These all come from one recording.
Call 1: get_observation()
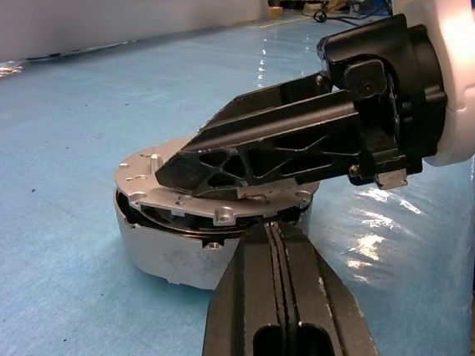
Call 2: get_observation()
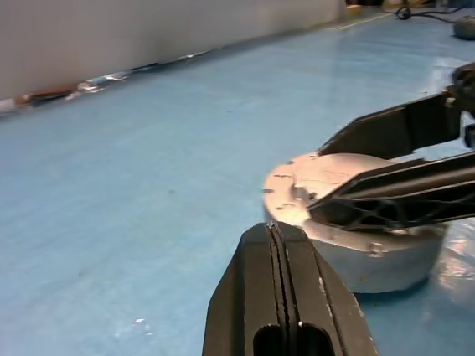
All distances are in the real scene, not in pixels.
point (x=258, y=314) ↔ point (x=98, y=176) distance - 25.3 centimetres
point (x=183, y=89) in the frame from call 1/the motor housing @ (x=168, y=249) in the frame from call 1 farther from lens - point (x=183, y=89) in the frame from call 1
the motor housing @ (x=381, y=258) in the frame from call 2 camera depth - 13.4 centimetres
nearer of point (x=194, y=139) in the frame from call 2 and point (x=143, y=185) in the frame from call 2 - point (x=143, y=185) in the frame from call 2
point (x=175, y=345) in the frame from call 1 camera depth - 12.6 centimetres
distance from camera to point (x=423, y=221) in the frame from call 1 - 18.8 centimetres
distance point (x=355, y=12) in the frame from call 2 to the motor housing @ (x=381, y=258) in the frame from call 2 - 97.5 centimetres
